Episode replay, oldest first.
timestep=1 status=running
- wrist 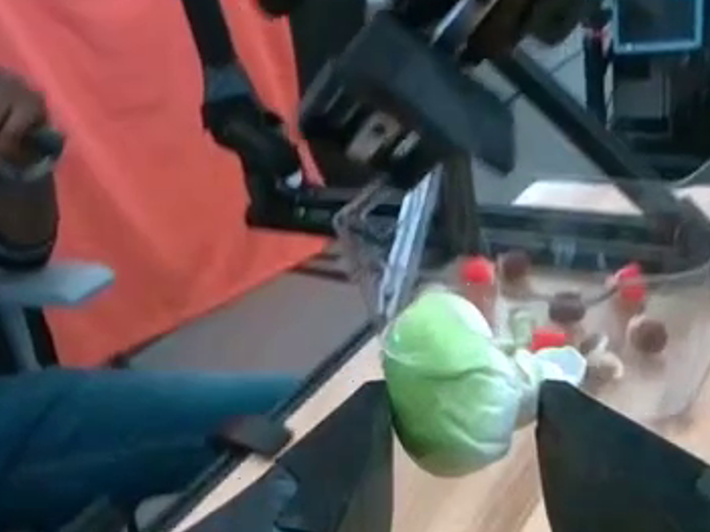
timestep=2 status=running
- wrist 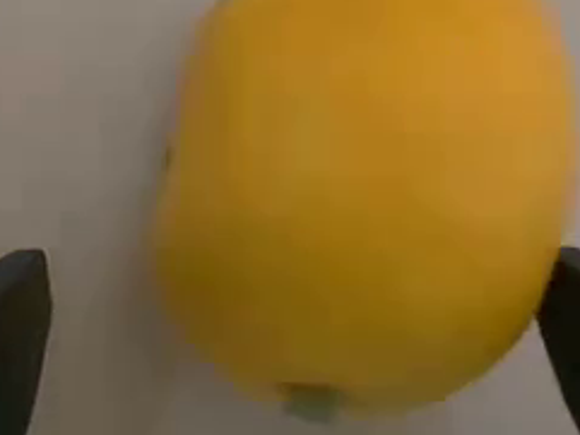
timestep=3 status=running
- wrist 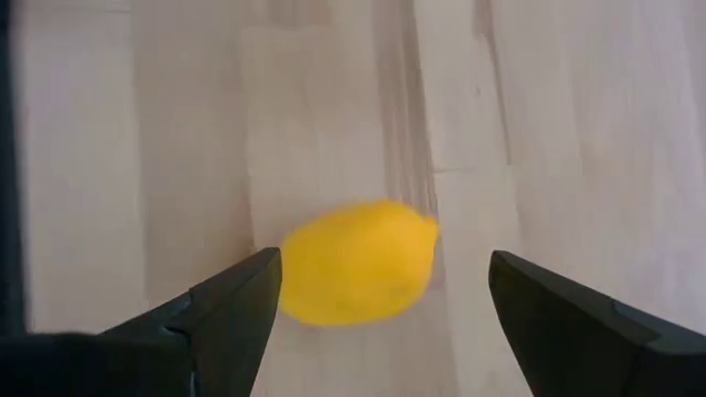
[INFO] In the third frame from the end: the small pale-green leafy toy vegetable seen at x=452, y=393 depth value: 9.0 centimetres
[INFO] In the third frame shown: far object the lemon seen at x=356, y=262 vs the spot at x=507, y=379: the spot at x=507, y=379
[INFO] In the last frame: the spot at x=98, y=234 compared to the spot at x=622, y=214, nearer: the spot at x=98, y=234
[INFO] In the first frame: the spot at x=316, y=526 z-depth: 6.0 centimetres
